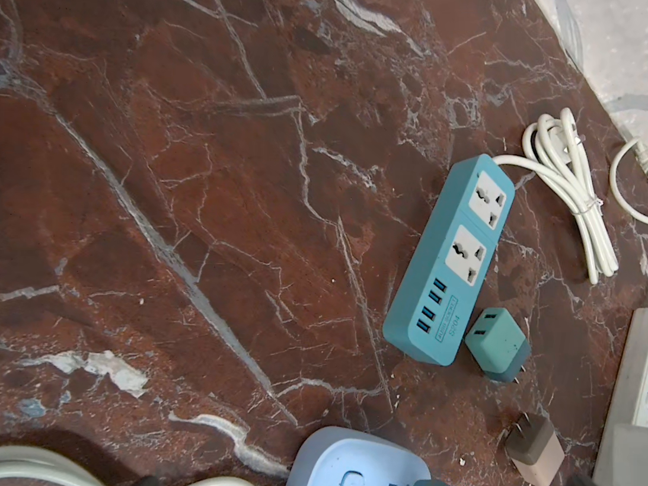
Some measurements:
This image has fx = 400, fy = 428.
[request] Estimate depth: the spot at [18, 61]. (Unit: centimetres) No need to be exact. Use a full sentence.
[reply] As far as I can tell, the spot at [18, 61] is 22 cm from the camera.
[request] From the camera, how far is the spot at [160, 365]? (Unit: centimetres) No need to be exact. Use a full sentence.
[reply] In camera coordinates, the spot at [160, 365] has a depth of 23 cm.
[request] From the camera, how far is the spot at [187, 304]? (Unit: centimetres) No need to be exact. Use a full sentence.
[reply] As far as I can tell, the spot at [187, 304] is 24 cm from the camera.
[request] how far past the spot at [351, 315] is the spot at [609, 38], depth-wise
(Unit: centimetres) No need to be exact. Use a full sentence.
[reply] Relative to the spot at [351, 315], the spot at [609, 38] is further back by 15 cm.
[request] Please tell me the depth of the spot at [353, 143] as seen from the camera. (Unit: centimetres) No need to be exact. Use a full sentence.
[reply] From the lens, the spot at [353, 143] is about 30 cm away.
[request] The spot at [133, 454] is how far from the camera? (Unit: centimetres) No need to be exact. Use a full sentence.
[reply] The camera is separated from the spot at [133, 454] by 22 cm.
[request] Work out how far the spot at [351, 315] is from the spot at [187, 304]. (Unit: centimetres) No need to be exact. Use a full sentence.
[reply] As the crow flies, the spot at [351, 315] to the spot at [187, 304] is 11 cm.
